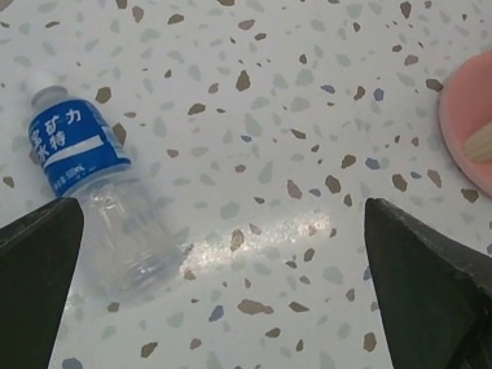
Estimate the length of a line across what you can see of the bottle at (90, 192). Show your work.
Actual size ≈ 22.2 cm
Opposite edges: (27, 79), (145, 291)
Size in pixels = √((145 − 27)² + (291 − 79)²) = 243 px
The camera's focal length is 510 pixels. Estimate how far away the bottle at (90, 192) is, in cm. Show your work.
Distance from the camera = focal length × actual size ÷ size in pixels = 510 × 22.2 ÷ 243 = 46.6 cm
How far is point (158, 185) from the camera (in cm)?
46.4
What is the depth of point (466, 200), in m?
0.516
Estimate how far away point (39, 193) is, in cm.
44.2
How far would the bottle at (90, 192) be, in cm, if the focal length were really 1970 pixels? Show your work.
Distance from the camera = focal length × actual size ÷ size in pixels = 1970 × 22.2 ÷ 243 = 180.0 cm
